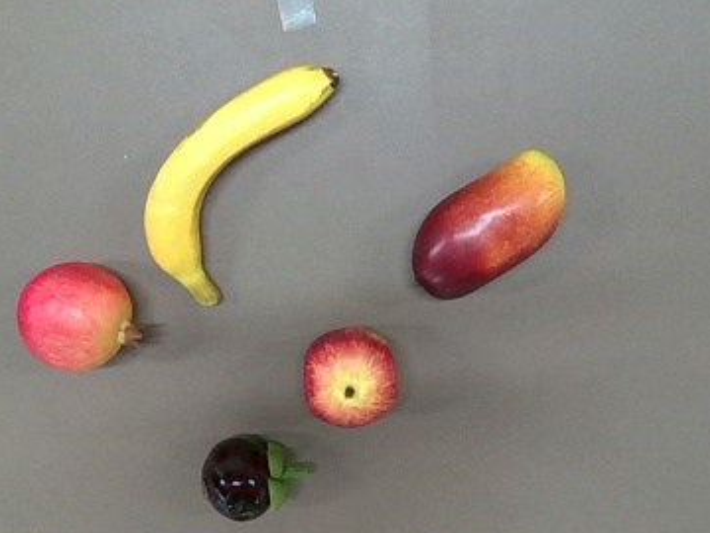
Input: Width of the apple please.
Output: 0.064 m.
Input: Estimate the camera's range to the apple.
Output: 0.520 m.
Input: Give me the range from the camera to the banana.
Output: 0.520 m.
